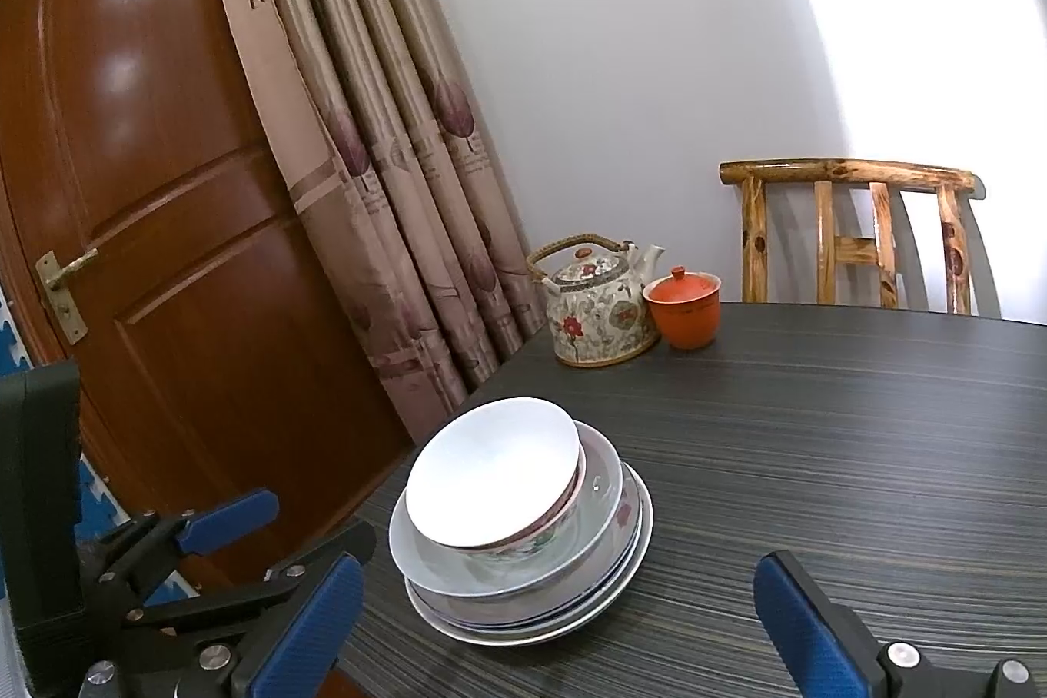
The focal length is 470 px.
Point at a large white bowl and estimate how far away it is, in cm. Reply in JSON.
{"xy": [502, 463], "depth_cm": 27.8}
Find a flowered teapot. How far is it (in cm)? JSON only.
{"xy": [599, 320], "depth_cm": 51.0}
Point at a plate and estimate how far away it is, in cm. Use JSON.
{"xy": [579, 616], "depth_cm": 24.8}
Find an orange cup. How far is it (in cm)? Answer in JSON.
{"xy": [685, 304], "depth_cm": 46.7}
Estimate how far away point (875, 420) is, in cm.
33.7
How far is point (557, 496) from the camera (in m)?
0.242
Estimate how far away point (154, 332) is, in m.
0.610
